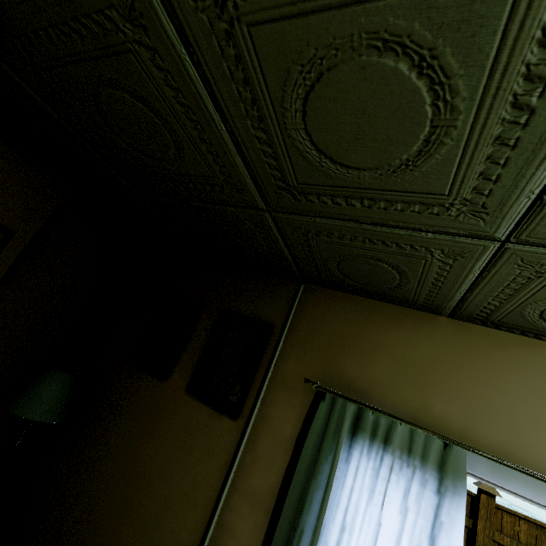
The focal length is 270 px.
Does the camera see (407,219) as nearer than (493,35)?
No

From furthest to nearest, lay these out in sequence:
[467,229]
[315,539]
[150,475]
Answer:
[150,475] → [315,539] → [467,229]

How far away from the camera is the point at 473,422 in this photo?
150 centimetres

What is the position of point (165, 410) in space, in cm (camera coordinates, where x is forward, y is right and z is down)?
(208, -82, 105)

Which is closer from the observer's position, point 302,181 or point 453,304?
point 302,181

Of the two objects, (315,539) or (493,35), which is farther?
(315,539)

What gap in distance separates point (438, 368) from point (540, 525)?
216 inches

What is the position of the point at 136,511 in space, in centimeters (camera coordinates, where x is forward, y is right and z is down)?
(183, -91, 160)

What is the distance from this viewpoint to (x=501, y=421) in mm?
1472

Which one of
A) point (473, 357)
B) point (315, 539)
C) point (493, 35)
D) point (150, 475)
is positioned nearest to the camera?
point (493, 35)

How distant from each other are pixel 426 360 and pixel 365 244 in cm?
91

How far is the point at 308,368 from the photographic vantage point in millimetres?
1897

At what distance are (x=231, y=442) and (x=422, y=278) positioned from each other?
1.59 m

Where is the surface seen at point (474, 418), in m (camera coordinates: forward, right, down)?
(1.51, 1.12, 0.80)

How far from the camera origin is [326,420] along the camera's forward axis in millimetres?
1684

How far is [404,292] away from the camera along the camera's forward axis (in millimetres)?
1678

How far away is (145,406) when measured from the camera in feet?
7.04

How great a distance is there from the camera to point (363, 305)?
77.8 inches

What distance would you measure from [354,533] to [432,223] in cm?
159

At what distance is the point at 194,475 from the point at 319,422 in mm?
920

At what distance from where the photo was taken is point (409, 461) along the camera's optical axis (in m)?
1.47

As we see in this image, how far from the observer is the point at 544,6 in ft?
1.58

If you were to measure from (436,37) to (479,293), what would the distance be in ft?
3.99
